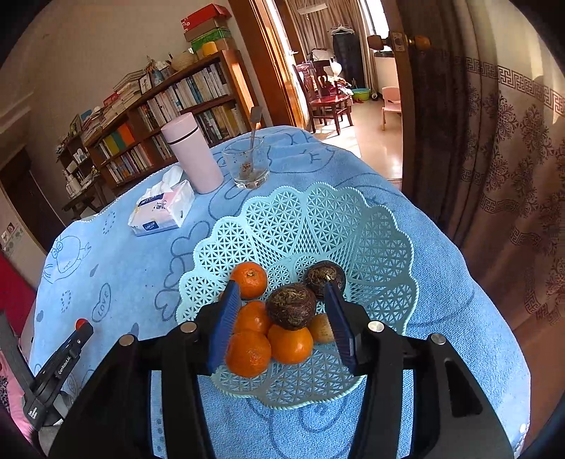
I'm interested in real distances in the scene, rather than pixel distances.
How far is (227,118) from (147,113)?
63.0cm

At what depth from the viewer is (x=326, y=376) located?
12.5 centimetres

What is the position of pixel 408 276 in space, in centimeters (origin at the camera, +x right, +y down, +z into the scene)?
(9.6, 3.4, 14.0)

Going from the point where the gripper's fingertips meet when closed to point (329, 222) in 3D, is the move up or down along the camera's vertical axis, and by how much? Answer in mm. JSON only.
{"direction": "up", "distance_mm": 46}

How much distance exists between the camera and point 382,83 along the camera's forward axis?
2941 millimetres

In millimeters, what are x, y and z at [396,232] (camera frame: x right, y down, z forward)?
(97, 1, 163)

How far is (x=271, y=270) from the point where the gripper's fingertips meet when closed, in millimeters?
112

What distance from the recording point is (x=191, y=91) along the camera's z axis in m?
0.996

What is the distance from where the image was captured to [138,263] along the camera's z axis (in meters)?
0.317

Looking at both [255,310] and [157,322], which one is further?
[157,322]

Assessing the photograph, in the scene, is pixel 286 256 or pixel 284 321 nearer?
pixel 284 321

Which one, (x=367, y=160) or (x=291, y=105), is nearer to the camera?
(x=291, y=105)

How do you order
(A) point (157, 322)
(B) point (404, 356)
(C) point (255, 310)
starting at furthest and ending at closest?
(A) point (157, 322) → (C) point (255, 310) → (B) point (404, 356)

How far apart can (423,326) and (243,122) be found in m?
1.217

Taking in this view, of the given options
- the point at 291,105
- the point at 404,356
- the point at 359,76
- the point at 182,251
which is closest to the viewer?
the point at 404,356

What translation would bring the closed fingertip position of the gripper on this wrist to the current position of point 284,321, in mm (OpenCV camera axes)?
(2, 29, 19)

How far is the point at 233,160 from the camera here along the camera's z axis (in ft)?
1.128

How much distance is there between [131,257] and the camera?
0.336m

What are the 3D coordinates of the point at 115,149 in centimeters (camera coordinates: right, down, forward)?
(-143.1, -71.4, 138.3)

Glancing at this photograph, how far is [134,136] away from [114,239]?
1345mm

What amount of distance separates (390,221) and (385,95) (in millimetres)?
2792

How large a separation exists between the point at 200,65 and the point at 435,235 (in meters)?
1.240

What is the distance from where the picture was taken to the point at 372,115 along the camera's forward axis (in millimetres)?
2654

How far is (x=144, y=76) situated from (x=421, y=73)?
1504mm

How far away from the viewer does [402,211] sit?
213 mm

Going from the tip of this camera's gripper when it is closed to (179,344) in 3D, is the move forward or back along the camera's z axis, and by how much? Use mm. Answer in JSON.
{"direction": "back", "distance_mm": 65}

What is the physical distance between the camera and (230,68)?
84.3 cm
